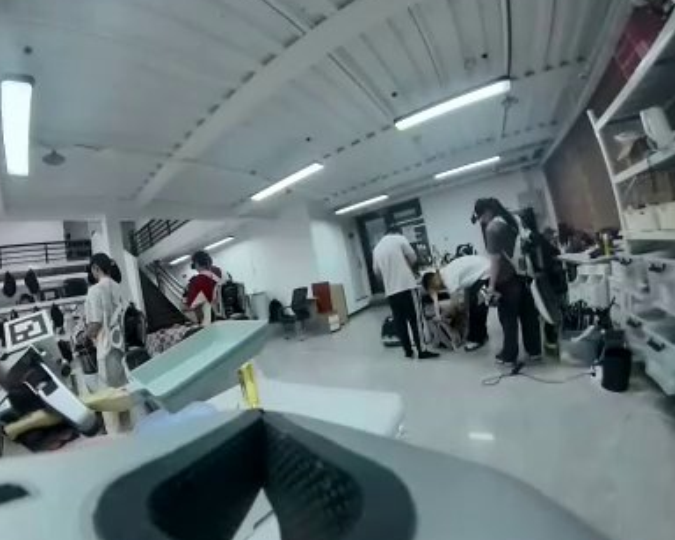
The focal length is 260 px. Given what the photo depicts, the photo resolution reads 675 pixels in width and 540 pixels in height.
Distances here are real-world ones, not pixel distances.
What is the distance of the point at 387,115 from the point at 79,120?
327.3cm

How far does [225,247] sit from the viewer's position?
5230 millimetres

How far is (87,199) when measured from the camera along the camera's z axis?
2.64 meters

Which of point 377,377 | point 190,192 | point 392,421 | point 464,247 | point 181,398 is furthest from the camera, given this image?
point 464,247

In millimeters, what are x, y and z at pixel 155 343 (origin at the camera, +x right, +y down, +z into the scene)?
(-2447, 1015, 3000)

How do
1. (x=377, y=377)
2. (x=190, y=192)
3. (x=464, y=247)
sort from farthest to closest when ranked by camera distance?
1. (x=464, y=247)
2. (x=190, y=192)
3. (x=377, y=377)

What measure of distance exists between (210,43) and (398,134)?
2820 millimetres

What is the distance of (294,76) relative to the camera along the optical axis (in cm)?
180.3

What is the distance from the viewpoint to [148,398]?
283 mm

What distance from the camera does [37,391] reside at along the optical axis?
16.9 centimetres

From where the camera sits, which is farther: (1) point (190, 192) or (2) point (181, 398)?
(1) point (190, 192)

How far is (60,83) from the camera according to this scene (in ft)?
3.43

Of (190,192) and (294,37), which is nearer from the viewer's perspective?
(294,37)

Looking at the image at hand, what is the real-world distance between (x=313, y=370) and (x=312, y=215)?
2.91m

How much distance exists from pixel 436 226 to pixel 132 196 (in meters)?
5.53

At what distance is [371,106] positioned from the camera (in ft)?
9.35

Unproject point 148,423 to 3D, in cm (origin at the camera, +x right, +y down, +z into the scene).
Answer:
(-51.0, 43.5, 55.5)

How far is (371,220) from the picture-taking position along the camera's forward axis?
563.8 cm

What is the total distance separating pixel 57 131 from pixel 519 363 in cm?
466.9

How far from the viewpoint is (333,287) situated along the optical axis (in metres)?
5.12

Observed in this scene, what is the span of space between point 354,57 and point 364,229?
12.501 ft

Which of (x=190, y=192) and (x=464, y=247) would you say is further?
(x=464, y=247)

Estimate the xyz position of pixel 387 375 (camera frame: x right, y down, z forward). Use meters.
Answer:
(0.547, 1.083, 2.701)
